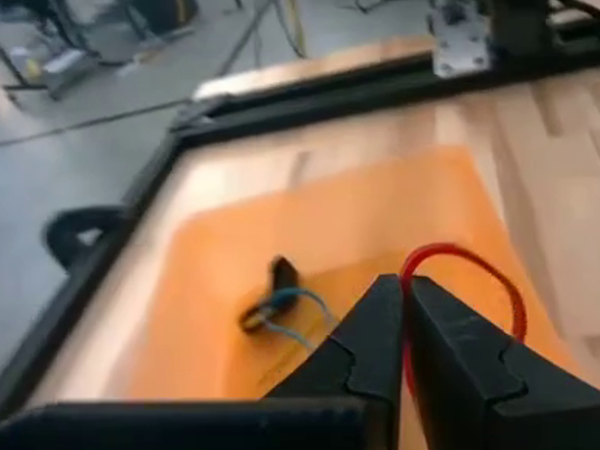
depth to the spot at (x=521, y=224) ... 31.3 cm.
the spot at (x=47, y=50) camera depth ... 400.0 cm.
range to the spot at (x=188, y=180) ... 51.1 cm.
depth difference (the spot at (x=537, y=86) farther than the spot at (x=549, y=182)) ... 9.3 cm.
